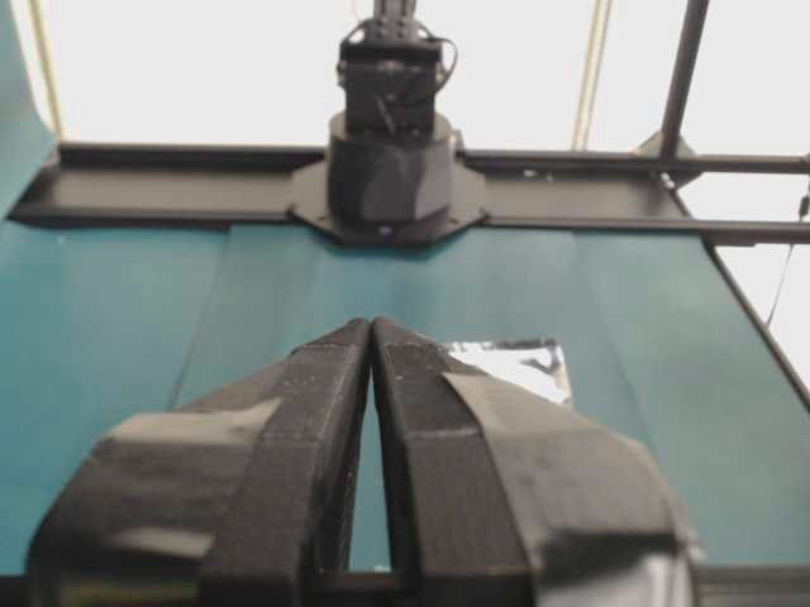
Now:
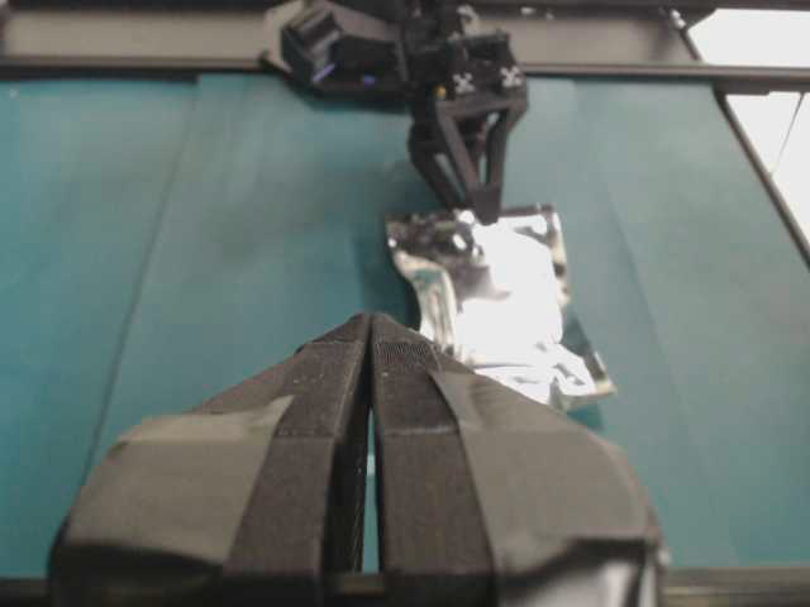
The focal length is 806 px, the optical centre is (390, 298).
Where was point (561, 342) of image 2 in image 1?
hidden
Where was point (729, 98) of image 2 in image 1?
[718, 249]
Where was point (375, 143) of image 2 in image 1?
[391, 286]
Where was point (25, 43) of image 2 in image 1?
[74, 197]
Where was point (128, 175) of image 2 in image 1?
[164, 311]
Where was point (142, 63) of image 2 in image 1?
[180, 215]
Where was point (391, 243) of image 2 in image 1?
hidden
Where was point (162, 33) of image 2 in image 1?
[199, 190]
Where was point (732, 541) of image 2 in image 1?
out of view
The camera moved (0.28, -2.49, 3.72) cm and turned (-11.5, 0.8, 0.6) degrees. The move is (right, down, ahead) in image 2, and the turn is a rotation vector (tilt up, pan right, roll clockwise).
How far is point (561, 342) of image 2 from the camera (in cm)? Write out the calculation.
In image 1: hidden, so can't triangulate
Depth by eye ≈ 45.8 cm
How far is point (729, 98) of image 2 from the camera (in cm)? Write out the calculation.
In image 1: (718, 249)
Lens distortion: small
Without the rotation = (718, 249) rotated by (11.5, -0.8, -0.6) degrees = (714, 80)
Shift in y = 80 − 98 = -18 px
Pixels from centre = 80 − 298 = -218 px
Depth = (focal length × move down − pixels from centre × move ahead) / shift = (806 × (-2.49) − (-218) × 3.72) / (-18) = (-2006.94 − (-810.96)) / (-18) = -1195.98 / (-18) = 66.4 cm
